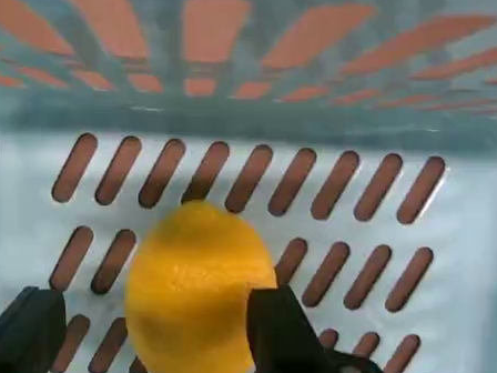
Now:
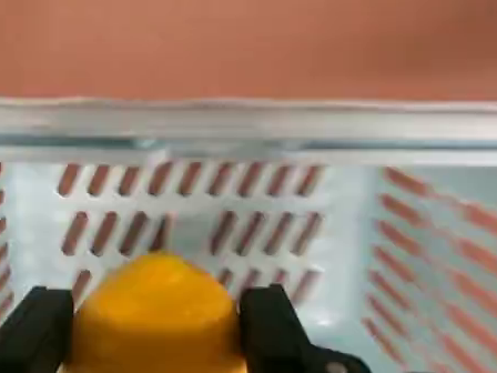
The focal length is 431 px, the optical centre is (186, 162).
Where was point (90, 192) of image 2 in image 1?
[99, 196]
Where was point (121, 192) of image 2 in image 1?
[143, 200]
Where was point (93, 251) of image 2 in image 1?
[95, 288]
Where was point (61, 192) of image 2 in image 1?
[57, 194]
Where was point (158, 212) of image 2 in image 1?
hidden
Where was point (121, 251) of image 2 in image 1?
hidden
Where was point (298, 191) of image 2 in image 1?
[400, 213]
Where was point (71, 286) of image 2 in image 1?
hidden
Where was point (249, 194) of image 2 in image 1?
[328, 214]
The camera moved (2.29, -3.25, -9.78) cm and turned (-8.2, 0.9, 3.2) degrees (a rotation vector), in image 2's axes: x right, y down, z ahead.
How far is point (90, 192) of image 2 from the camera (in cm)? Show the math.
Match in image 1: (99, 196)
Lens distortion: small
Corrected for the turn = (99, 196) rotated by (8.2, -0.9, -3.2) degrees = (92, 139)
Parallax in y = 139 - 192 = -53 px
Pixels from centre = 139 - 162 = -23 px
Depth = (focal length · move down - pixels from centre · move ahead) / parallax = (431 · (-3.25) - (-23) · (-9.78)) / (-53) = (-1400.75 - 224.94) / (-53) = -1625.69 / (-53) = 30.7 cm
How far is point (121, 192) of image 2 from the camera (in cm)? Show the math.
Match in image 1: (143, 200)
Lens distortion: small
Corrected for the turn = (143, 200) rotated by (8.2, -0.9, -3.2) degrees = (137, 141)
Parallax in y = 141 - 192 = -51 px
Pixels from centre = 141 - 162 = -21 px
Depth = (focal length · move down - pixels from centre · move ahead) / parallax = (431 · (-3.25) - (-21) · (-9.78)) / (-51) = (-1400.75 - 205.38) / (-51) = -1606.13 / (-51) = 31.5 cm
